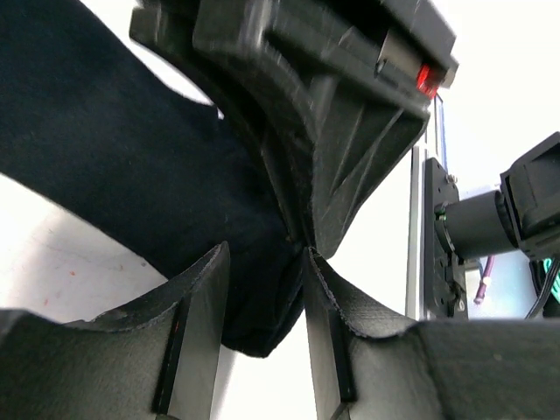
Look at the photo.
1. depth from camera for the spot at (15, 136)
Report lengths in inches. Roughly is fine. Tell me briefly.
The spot at (15, 136) has a depth from the camera of 5 inches.
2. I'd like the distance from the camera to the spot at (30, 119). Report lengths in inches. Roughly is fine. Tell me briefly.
The depth of the spot at (30, 119) is 5 inches.
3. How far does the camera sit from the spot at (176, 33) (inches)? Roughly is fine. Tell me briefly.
From where the picture was taken, the spot at (176, 33) is about 4 inches away.
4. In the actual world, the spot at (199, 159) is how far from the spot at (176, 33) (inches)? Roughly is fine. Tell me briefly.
The 3D distance between the spot at (199, 159) and the spot at (176, 33) comes to 3 inches.
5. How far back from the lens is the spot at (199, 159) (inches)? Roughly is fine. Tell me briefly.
The estimated depth of the spot at (199, 159) from the camera is 7 inches.
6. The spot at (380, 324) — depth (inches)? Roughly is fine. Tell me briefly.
Along the camera's viewing axis, the spot at (380, 324) is 3 inches out.
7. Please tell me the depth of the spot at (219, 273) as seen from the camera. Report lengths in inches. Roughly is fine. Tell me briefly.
The camera sees the spot at (219, 273) at a depth of 5 inches.
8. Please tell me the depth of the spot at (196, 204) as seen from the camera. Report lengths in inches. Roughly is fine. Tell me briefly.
The spot at (196, 204) is at a depth of 6 inches.
